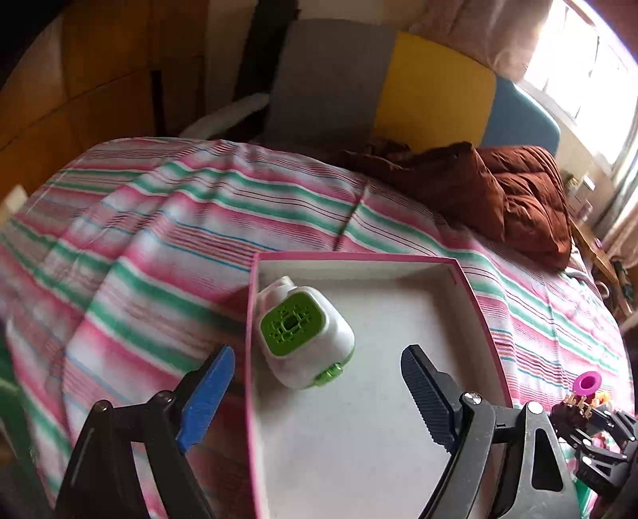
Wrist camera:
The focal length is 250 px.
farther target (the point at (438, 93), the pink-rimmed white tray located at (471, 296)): The point at (438, 93)
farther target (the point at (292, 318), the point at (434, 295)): The point at (434, 295)
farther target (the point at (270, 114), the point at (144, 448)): The point at (270, 114)
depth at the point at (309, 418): 5.5 inches
